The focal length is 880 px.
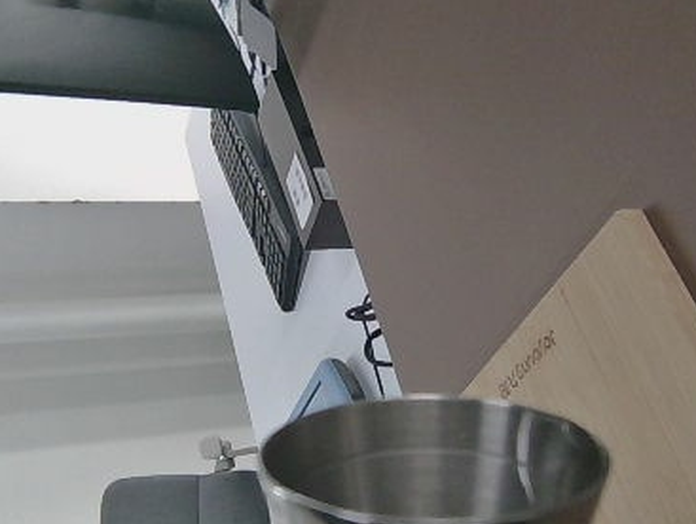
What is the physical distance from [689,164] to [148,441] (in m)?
2.54

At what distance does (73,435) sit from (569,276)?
8.080 ft

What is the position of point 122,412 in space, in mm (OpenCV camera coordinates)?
(-716, 479, 2797)

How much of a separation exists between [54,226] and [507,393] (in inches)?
80.54

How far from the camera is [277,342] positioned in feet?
4.29

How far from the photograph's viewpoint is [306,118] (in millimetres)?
1048

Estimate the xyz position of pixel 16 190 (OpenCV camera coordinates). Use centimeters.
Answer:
(-86.4, -18.5, 231.7)

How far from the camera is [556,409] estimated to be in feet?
1.66

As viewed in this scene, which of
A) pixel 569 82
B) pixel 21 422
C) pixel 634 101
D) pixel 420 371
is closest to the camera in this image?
pixel 634 101

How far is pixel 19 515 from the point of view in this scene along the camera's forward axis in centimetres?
249.1

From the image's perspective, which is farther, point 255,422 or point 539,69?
point 255,422

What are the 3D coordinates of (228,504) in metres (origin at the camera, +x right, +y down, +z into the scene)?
(-0.311, 0.631, 2.285)

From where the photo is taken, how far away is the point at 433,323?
2.204 feet

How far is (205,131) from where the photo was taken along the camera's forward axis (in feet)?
5.39

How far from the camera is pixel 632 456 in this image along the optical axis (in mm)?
450

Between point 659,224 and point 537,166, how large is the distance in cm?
11.1

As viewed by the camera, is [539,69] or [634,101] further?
[539,69]

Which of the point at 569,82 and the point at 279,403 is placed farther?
the point at 279,403

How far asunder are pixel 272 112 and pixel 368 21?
37.9cm

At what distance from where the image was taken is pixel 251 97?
941 mm

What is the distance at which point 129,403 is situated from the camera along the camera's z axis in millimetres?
2823

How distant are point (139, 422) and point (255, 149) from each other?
1721 millimetres

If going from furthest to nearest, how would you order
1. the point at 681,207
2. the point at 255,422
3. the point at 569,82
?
the point at 255,422 → the point at 569,82 → the point at 681,207
